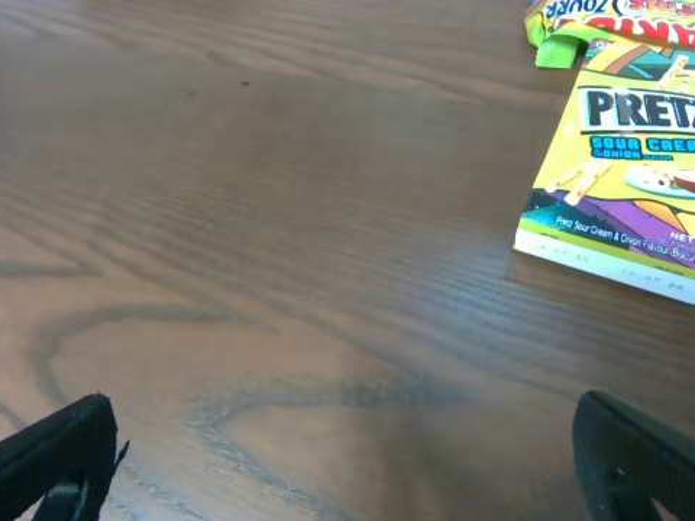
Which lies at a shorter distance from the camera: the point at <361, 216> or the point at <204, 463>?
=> point at <204, 463>
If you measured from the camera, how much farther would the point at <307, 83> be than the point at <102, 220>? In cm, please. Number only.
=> 5.0
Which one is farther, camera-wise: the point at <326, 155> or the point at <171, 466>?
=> point at <326, 155>
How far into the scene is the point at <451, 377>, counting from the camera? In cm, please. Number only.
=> 19.5
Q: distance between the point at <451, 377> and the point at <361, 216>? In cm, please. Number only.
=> 9.4
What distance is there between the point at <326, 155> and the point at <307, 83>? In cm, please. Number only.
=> 7.0
